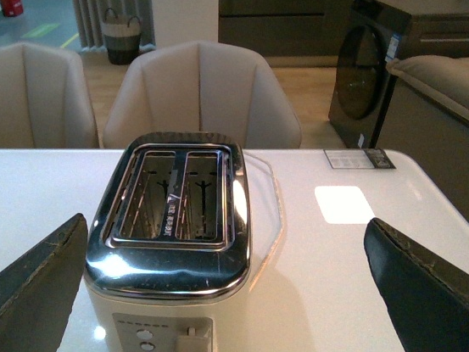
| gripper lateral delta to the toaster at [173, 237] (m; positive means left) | 0.030 |
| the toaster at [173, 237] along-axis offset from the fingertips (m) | 0.152 |
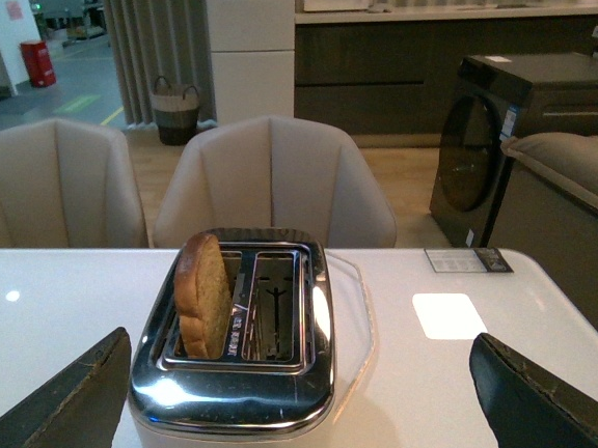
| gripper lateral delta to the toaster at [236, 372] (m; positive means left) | 0.029 |
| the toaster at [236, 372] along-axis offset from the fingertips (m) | 0.131 |
